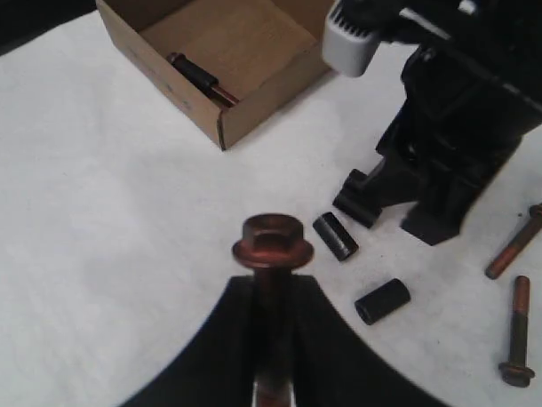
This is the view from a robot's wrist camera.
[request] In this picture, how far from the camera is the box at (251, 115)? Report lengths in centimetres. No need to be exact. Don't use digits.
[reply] Thirty-three centimetres.
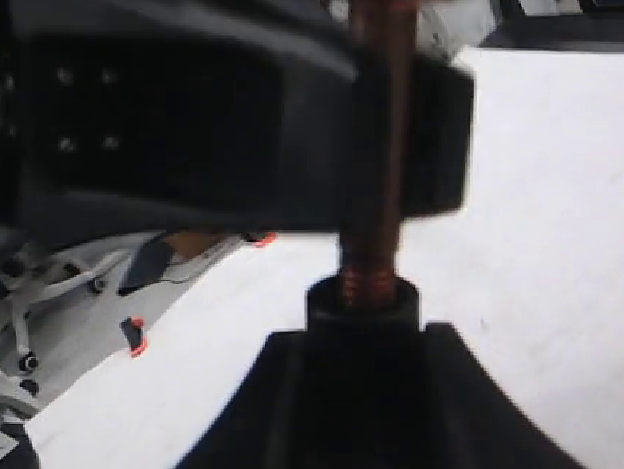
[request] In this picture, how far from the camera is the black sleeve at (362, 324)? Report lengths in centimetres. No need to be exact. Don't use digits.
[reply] Ten centimetres.
